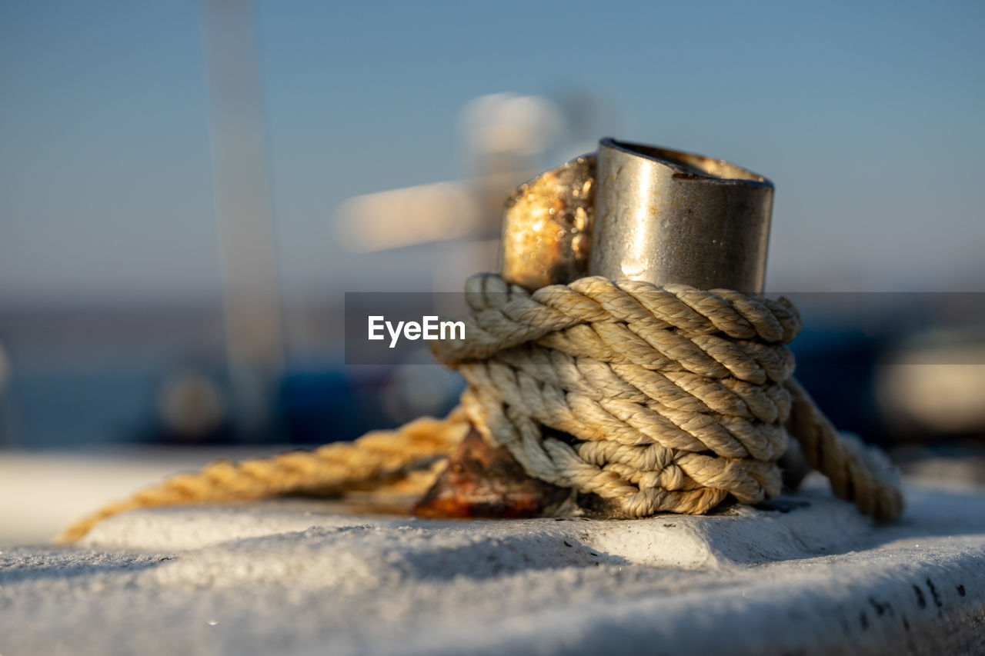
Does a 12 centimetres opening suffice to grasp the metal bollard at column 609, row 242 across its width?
Yes.

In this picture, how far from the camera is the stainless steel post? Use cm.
Around 44.6 centimetres.

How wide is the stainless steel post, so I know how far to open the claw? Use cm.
Around 6.1 centimetres.

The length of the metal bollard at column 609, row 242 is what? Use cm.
Around 15.5 centimetres.

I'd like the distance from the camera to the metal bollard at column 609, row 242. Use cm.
Around 46.3 centimetres.

